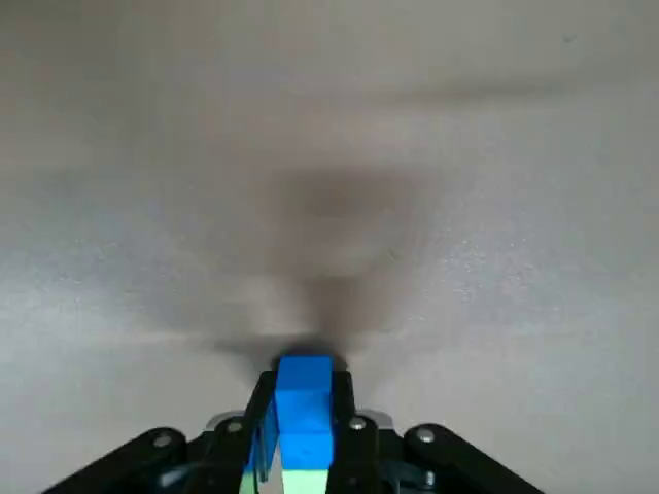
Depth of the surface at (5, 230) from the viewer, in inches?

About 5 in

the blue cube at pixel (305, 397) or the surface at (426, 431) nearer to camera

The surface at (426, 431)

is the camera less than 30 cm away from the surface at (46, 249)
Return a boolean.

True

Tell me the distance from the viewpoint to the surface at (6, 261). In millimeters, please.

About 141 mm

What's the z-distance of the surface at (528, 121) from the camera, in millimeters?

About 120 mm

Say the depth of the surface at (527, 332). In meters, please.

About 0.15 m

